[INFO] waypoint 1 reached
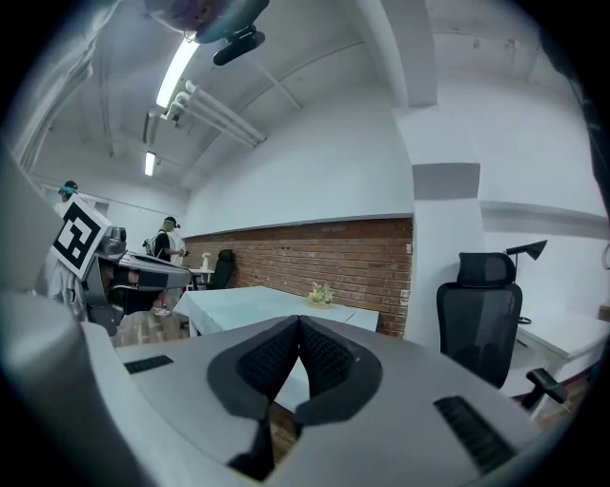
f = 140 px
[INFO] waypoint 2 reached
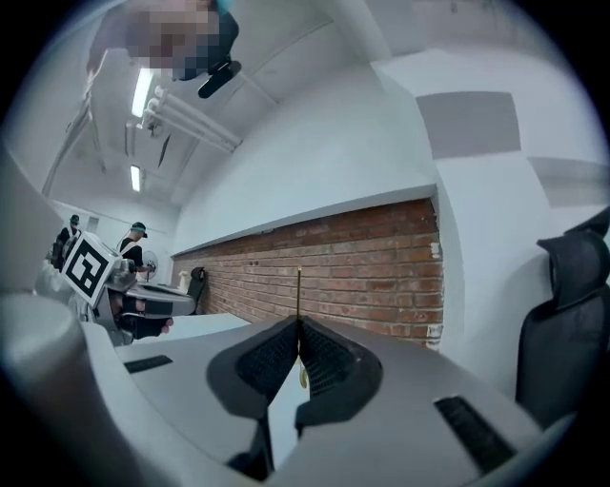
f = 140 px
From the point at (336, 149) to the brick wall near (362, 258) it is 56 centimeters.
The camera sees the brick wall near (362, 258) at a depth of 61 centimeters.
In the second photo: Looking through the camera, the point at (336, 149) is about 65 centimeters away.
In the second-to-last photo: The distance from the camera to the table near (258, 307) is 85 centimeters.
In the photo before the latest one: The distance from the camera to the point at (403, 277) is 84 centimeters.
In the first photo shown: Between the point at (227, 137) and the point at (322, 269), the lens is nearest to the point at (322, 269).
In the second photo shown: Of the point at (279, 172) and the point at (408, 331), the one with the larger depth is the point at (279, 172).
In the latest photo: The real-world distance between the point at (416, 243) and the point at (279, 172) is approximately 87 centimeters.
